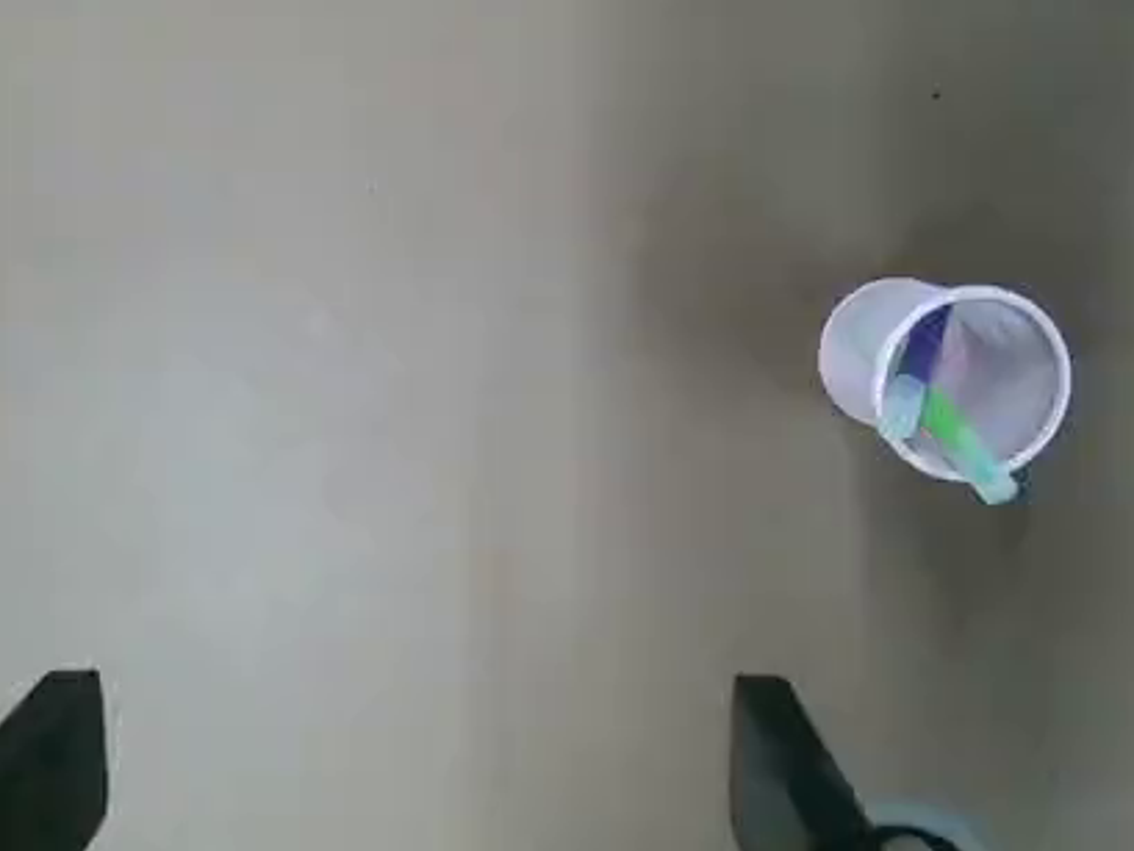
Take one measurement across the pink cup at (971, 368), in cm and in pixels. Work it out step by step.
Real size ≈ 11.9 cm
Edge pixels: (827, 322), (1068, 399)
Size in pixels = √((1068 − 827)² + (399 − 322)²) = 253 px
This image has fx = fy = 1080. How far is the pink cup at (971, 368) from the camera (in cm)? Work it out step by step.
Depth = focal length × real size / size in pixels = 1080 × 11.9 / 253 = 50.8 cm
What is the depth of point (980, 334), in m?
0.545
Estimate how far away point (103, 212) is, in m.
0.569
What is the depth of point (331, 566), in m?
0.599
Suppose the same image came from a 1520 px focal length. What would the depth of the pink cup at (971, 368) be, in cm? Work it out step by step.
Depth = focal length × real size / size in pixels = 1520 × 11.9 / 253 = 71.5 cm
